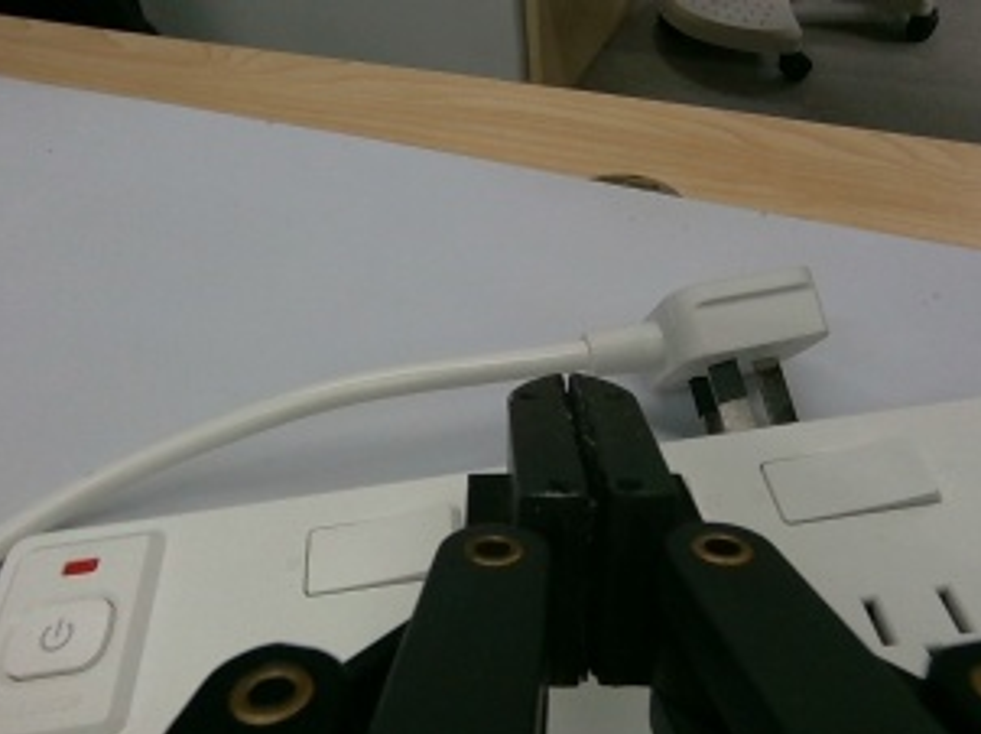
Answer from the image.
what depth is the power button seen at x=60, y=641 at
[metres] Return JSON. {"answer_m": 0.123}
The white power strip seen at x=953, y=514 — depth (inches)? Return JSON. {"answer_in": 5.0}
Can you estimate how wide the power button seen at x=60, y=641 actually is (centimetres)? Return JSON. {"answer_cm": 1.8}
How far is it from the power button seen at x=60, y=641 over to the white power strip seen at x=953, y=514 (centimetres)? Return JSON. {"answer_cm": 16.0}
